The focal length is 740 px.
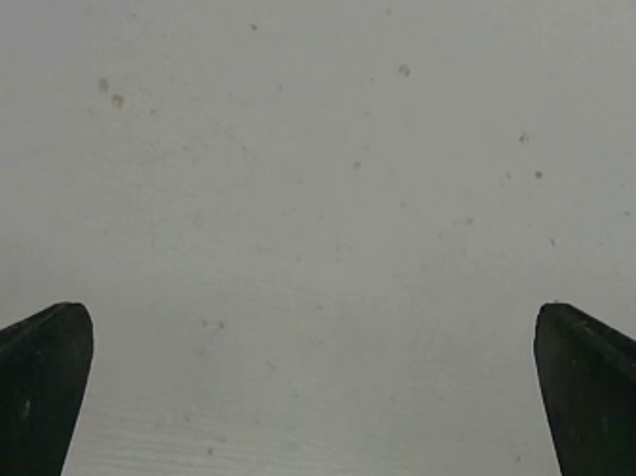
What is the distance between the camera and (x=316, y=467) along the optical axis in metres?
0.343

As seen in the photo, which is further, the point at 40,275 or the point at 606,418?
the point at 40,275

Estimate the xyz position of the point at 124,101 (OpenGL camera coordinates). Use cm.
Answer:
(-10.0, 7.1, -38.7)

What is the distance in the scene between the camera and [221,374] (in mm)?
345

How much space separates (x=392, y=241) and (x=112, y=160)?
0.154 meters

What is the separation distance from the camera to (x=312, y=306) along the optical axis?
37.7 centimetres

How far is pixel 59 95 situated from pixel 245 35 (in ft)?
0.383

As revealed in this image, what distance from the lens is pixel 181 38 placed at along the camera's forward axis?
16.45 inches

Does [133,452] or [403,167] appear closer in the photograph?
[133,452]

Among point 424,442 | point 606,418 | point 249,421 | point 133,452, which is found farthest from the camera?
point 424,442

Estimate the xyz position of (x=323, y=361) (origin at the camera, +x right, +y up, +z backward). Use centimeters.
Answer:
(0.3, -6.1, -36.6)

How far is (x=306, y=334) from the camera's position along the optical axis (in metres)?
0.369

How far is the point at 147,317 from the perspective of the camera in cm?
34.4

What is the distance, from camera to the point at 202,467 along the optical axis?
0.324m

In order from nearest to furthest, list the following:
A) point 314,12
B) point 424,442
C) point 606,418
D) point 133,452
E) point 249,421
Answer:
point 606,418 → point 133,452 → point 249,421 → point 424,442 → point 314,12

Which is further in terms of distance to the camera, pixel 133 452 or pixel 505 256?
pixel 505 256

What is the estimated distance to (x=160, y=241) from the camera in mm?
362

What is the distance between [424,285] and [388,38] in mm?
170

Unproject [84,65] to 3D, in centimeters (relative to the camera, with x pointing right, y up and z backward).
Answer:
(-12.1, 9.0, -38.8)

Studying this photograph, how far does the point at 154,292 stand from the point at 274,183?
0.091 m

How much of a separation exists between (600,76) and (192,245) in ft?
1.144

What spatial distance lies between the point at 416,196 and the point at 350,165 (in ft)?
0.143

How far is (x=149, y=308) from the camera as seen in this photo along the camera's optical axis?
1.134 feet
